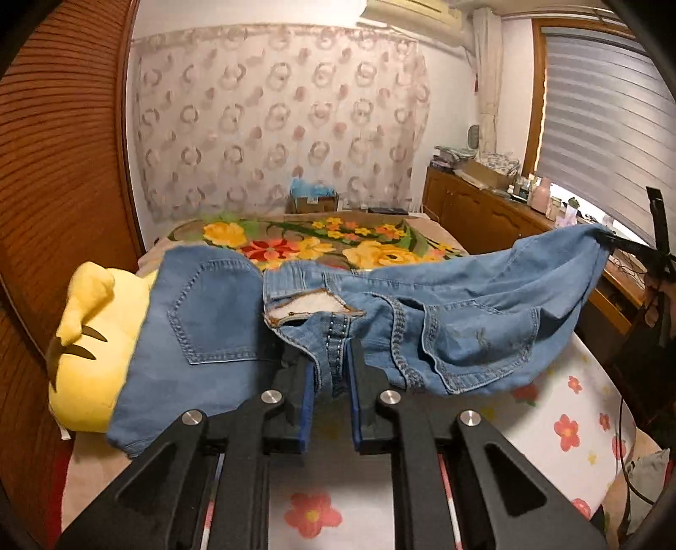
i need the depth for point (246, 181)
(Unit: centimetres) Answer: Roughly 175.6 centimetres.
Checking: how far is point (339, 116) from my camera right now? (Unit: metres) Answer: It's about 1.629 metres away.
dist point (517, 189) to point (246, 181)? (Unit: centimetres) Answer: Somewhere around 196.7 centimetres.
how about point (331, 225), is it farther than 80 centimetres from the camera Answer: yes
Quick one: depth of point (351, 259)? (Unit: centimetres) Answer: Roughly 99.1 centimetres.
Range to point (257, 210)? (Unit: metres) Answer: The depth is 1.901 metres.
